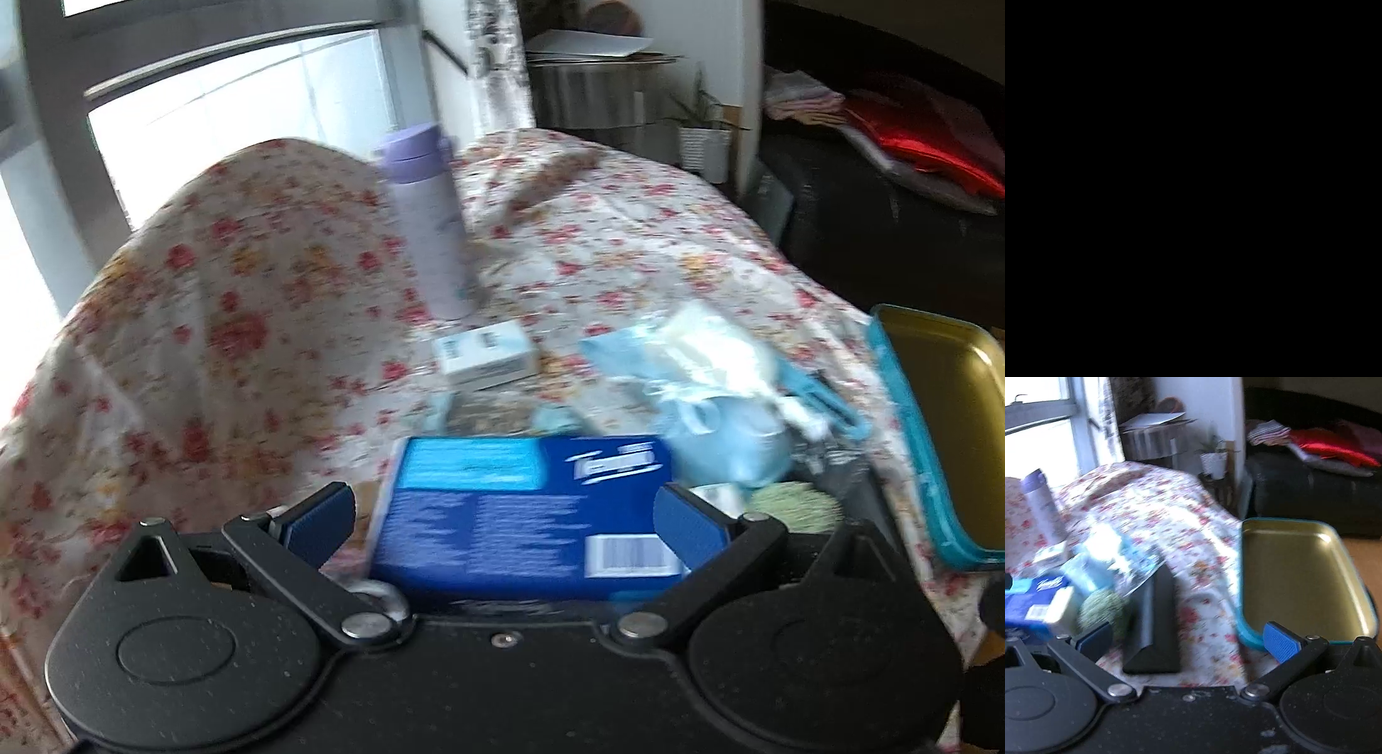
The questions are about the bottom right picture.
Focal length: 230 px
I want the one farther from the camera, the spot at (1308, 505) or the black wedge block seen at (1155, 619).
The spot at (1308, 505)

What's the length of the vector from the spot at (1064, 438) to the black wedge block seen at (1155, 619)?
1522 mm

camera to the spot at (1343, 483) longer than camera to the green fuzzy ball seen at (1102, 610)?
Yes

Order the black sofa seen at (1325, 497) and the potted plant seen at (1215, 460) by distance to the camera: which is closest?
The black sofa

